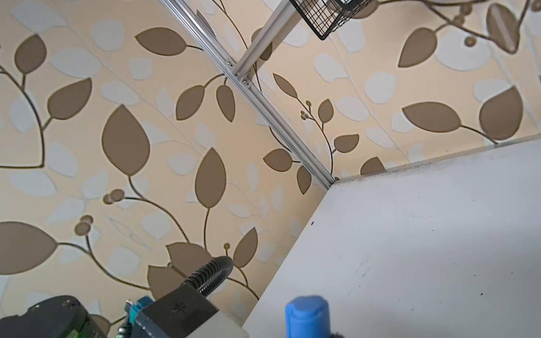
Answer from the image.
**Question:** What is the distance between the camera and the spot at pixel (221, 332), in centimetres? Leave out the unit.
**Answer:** 13.4

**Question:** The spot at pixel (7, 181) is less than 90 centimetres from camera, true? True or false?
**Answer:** True

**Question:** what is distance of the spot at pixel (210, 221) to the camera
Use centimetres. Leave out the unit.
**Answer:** 78.6

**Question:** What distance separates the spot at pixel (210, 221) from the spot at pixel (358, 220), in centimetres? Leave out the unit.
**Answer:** 39.3

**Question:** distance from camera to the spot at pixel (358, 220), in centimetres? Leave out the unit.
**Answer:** 63.0

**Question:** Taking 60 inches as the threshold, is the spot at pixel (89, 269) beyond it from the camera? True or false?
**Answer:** False

